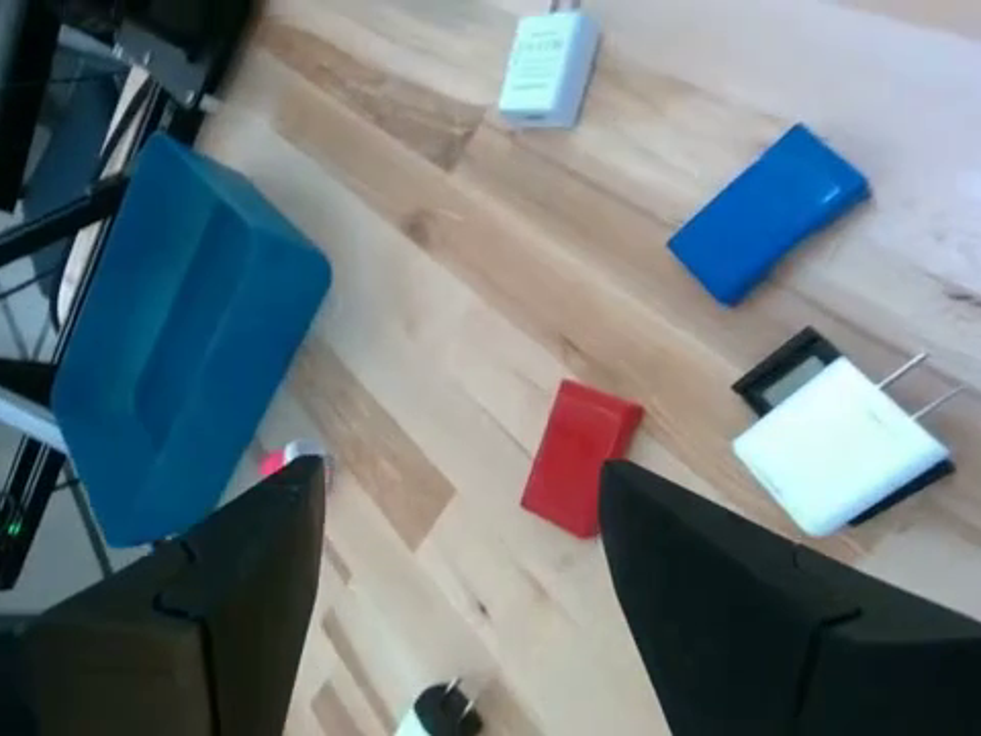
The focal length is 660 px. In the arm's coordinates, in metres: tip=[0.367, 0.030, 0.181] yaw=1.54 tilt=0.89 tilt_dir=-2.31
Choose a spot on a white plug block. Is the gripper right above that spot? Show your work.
White plug block: at (841, 442)
Going straight down, the gripper lands at: (751, 485)
Offset right in the image ≈ 0.028 m
Offset up in the image ≈ 0.013 m
Image right, in the arm's axes = (cos(yaw), sin(yaw)) = (cos(1.54), sin(1.54)) = (0.031, 1.000)
Image up, in the arm's axes = (-sin(yaw), cos(yaw)) = (-1.000, 0.031)
Move = offset right * image right + offset up * image up = 0.028 * (0.031, 1.000) + 0.013 * (-1.000, 0.031) = (-0.012, 0.028) m
Target = tip + move = (0.367, 0.030) + (-0.012, 0.028) = (0.355, 0.058) m
Distance to move = sqrt((-0.012)^2 + 0.028^2) = 0.030 m
Lined up (within 0.02 m)? 0.030 >= 0.02, so no
